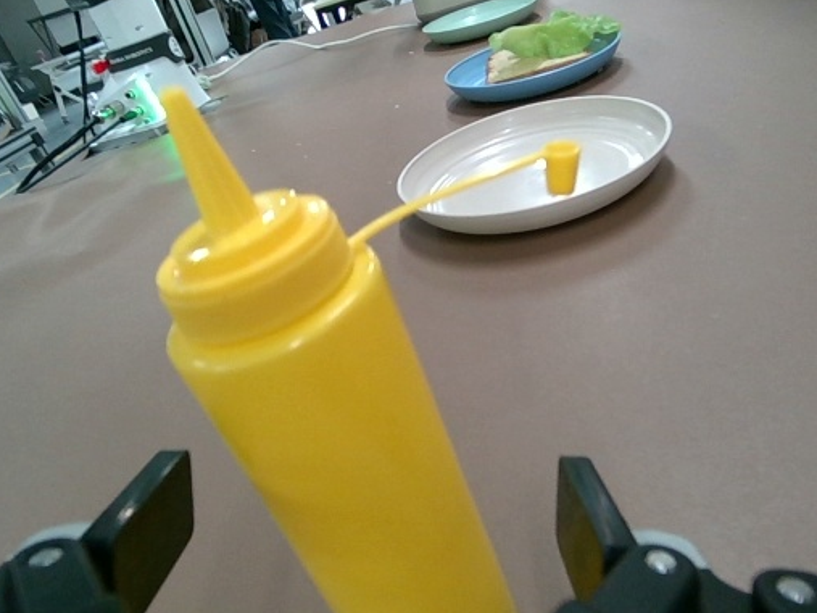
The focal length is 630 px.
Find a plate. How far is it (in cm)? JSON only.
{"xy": [469, 28], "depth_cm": 96.6}
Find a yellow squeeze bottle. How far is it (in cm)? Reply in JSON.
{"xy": [290, 344], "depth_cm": 11.0}
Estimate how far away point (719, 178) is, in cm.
38.7
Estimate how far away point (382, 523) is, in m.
0.132
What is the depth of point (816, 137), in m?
0.396
